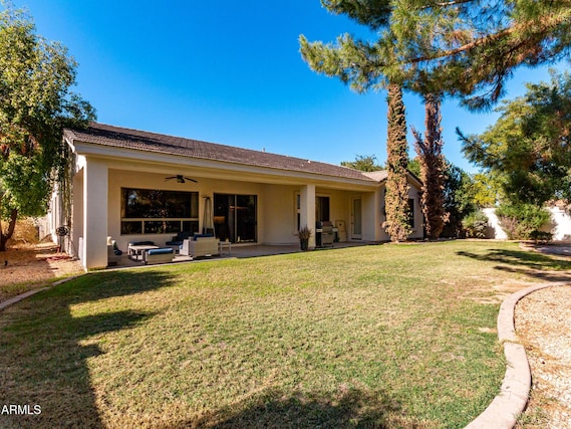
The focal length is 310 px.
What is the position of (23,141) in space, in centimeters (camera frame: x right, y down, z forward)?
(-876, -245, 1055)

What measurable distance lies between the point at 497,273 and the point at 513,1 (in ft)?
19.1

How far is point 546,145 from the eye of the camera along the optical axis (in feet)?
23.3

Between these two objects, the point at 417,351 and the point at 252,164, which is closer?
the point at 417,351

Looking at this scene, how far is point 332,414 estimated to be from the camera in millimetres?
2277

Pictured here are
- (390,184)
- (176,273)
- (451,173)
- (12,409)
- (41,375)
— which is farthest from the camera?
(451,173)

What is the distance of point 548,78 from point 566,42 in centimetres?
604

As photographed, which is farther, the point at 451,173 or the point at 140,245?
the point at 451,173

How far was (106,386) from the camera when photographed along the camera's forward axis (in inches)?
105

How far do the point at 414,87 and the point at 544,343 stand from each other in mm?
5394

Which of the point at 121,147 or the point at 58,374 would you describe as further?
the point at 121,147

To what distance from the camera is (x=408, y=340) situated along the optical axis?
3.59 meters

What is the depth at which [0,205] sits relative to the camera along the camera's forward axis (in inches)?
394

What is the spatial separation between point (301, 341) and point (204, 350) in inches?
42.6

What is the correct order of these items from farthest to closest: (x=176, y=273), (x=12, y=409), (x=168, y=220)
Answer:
(x=168, y=220), (x=176, y=273), (x=12, y=409)

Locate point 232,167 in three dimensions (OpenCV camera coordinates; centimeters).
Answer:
(-183, -163, 1075)

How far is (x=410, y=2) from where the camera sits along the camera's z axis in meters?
5.35

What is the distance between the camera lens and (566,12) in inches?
182

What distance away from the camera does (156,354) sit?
129 inches

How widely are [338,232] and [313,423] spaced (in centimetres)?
1568

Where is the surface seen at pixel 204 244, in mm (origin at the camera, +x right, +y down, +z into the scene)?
(-2762, 1026, 10623)

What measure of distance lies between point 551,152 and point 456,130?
6.89ft

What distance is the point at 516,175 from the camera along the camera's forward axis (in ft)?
30.1
